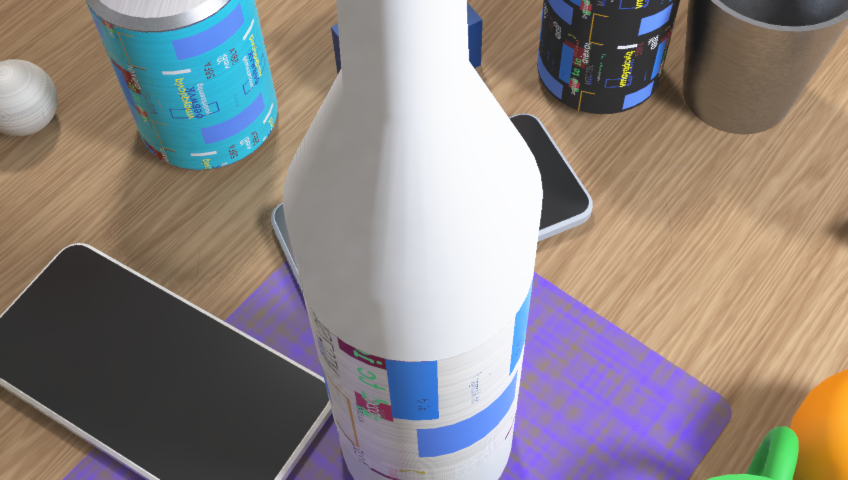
Which one's further back, the ball at (25, 98) or the surface at (171, 447)? the ball at (25, 98)
Compute the depth of the surface at (12, 134) in camera coordinates. Round it. Depth: 0.54 m.
Which is farther out, the surface at (482, 460) or the surface at (544, 211)? I'd go with the surface at (544, 211).
depth from camera for the surface at (207, 261)
Round it. Looks like 0.51 m.
depth from camera for the surface at (603, 80)
Round it. The camera is 0.53 m from the surface at (603, 80).
the surface at (715, 61) further than 0.3 m from cam yes
